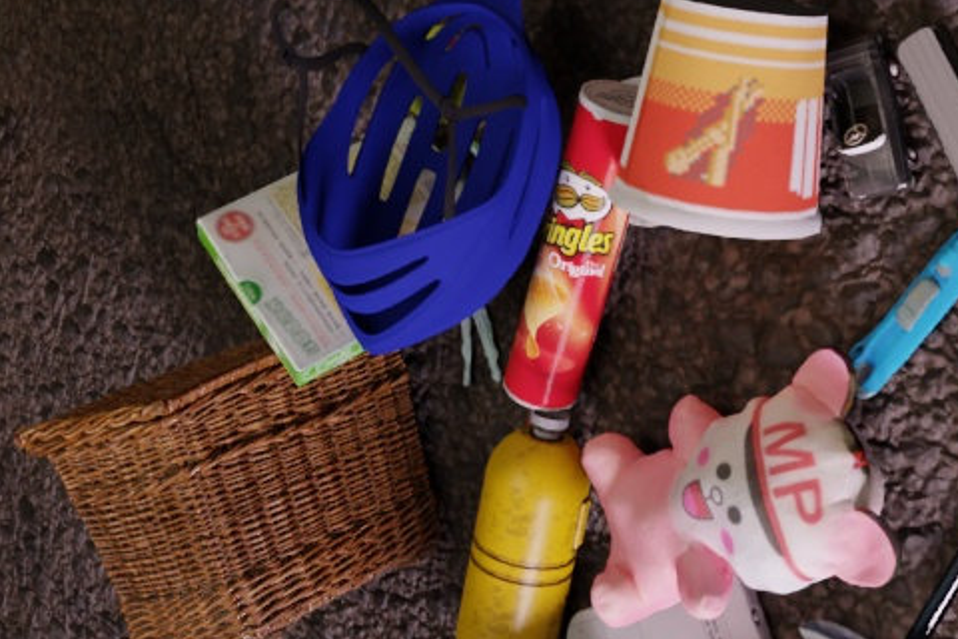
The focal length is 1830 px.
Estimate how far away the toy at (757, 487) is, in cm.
108.8
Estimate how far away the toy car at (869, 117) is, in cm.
104.5
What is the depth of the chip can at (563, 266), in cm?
115.4
